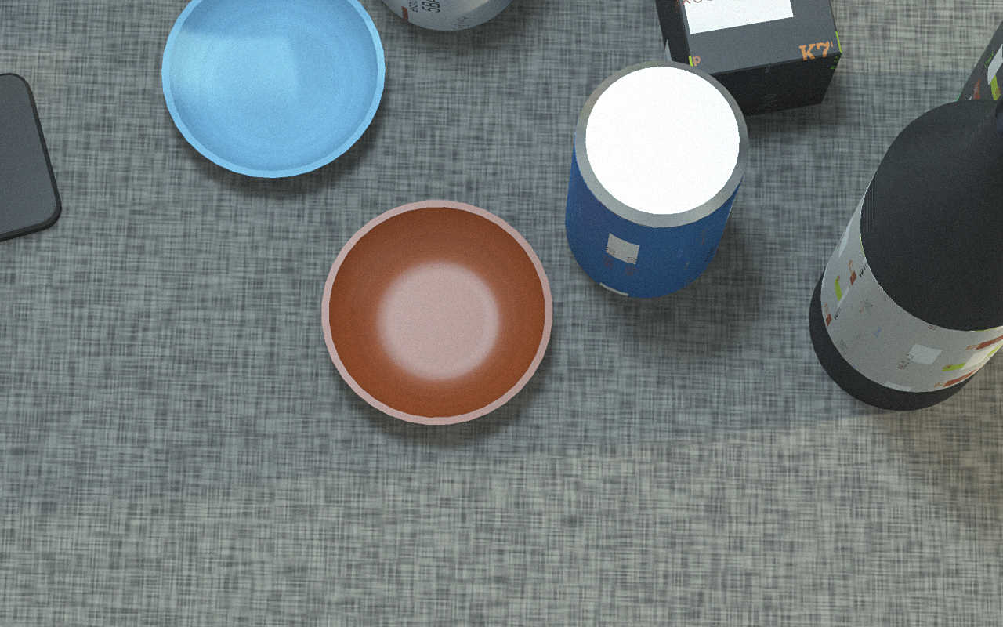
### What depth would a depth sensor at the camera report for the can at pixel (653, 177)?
97.1cm

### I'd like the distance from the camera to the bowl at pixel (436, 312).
107.9cm

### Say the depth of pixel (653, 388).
107.7cm

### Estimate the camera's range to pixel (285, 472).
106.7cm

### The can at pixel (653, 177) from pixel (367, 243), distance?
15.4cm

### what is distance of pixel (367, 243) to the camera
107.3cm

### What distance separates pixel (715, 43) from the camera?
104.1cm

